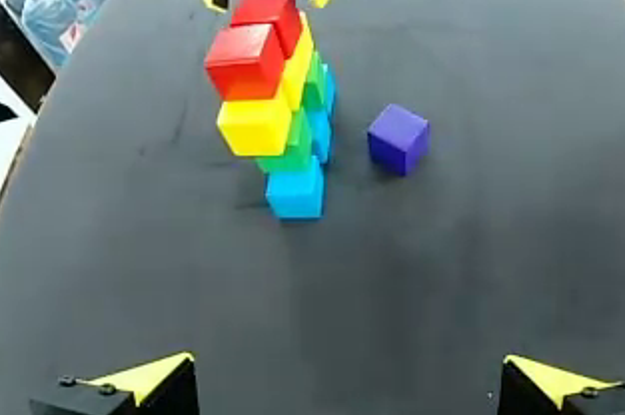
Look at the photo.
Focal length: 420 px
### In the camera image, is it false that the purple cube at pixel [396, 134] isn't on the red cube at pixel [244, 58]'s right?
[1] yes
[2] no
[1] yes

### From the camera's view, which side of the red cube at pixel [244, 58] should you push, right or left, to slide it away from the purple cube at pixel [396, 134]?
[1] left
[2] right
[2] right

